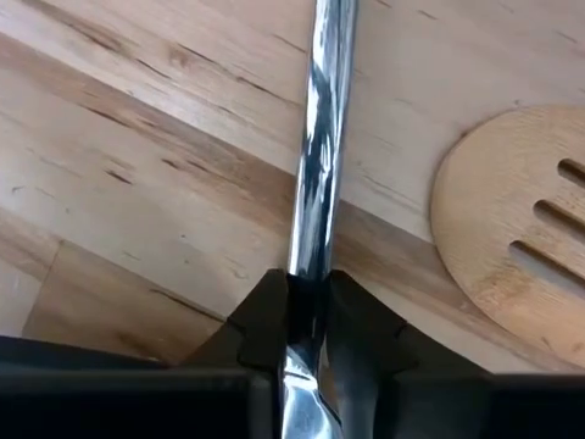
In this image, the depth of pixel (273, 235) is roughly 10.8cm.
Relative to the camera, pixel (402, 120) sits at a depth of 10.0cm.
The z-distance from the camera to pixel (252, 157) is 10.6cm.
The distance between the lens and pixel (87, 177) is 10.4cm.
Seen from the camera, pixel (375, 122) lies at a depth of 10.0cm.
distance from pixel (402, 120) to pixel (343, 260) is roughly 3.9cm
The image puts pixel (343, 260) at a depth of 10.4cm.
